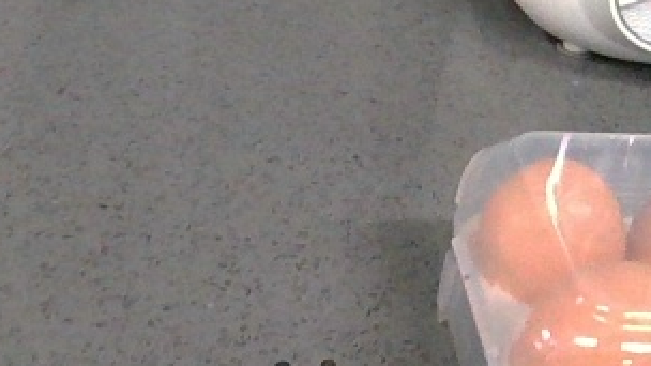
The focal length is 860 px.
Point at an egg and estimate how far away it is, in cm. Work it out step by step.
Pixel: (551, 221)
Opposite edges: (478, 257), (614, 193)
Size in pixels = √((614 − 478)² + (257 − 193)²) = 150 px
True size ≈ 4.1 cm
Depth = focal length × true size ÷ size in pixels = 860 × 4.1 ÷ 150 = 23.5 cm
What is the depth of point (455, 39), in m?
0.468
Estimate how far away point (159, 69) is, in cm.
42.0
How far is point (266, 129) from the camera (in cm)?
37.6
